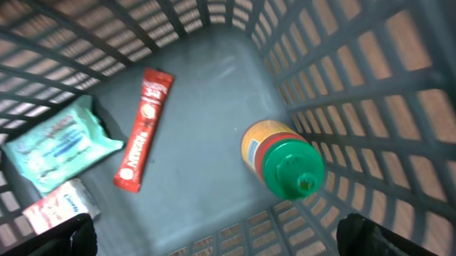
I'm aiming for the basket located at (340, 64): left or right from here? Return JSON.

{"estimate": "right"}

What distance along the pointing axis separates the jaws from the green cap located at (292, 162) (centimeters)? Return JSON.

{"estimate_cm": 7}

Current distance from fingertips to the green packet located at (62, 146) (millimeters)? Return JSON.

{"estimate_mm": 289}

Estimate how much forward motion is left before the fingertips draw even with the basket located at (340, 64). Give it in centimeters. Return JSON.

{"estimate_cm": 10}

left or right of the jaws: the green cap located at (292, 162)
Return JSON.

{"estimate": "right"}

